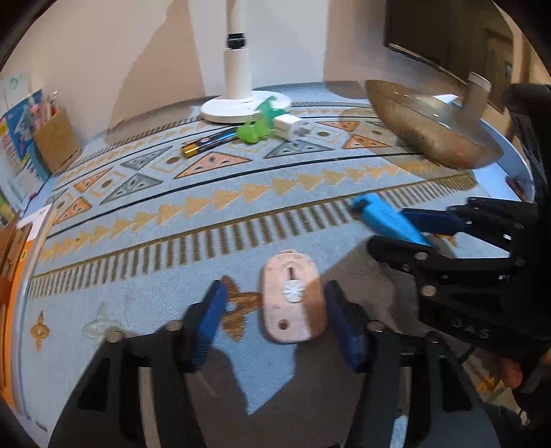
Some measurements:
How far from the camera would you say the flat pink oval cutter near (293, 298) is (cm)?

11.7

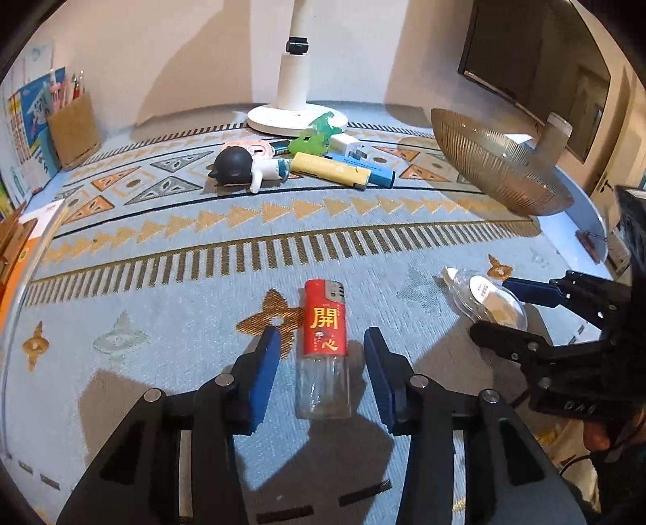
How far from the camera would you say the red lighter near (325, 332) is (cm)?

12.2

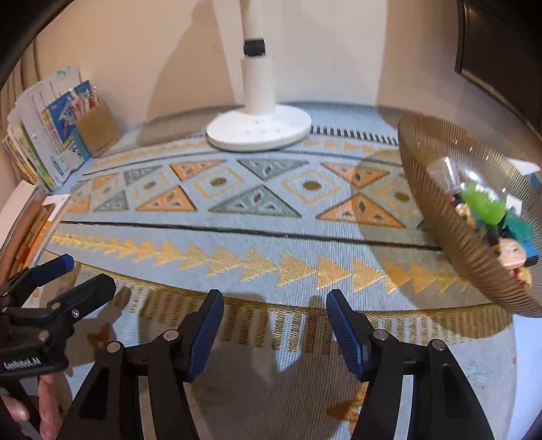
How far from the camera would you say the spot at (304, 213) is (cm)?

18.1

